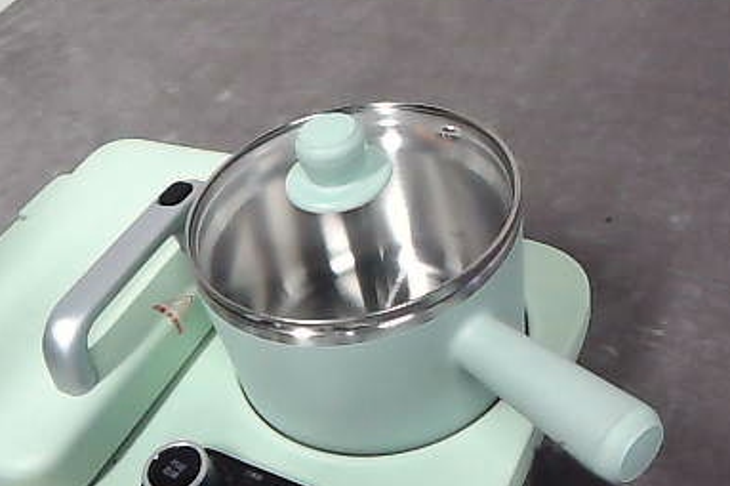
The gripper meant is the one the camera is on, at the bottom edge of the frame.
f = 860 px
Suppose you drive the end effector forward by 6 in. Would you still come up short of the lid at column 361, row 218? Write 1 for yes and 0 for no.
1
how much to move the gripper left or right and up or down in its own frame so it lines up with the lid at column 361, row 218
Right: 1.9 in, down: 1.8 in
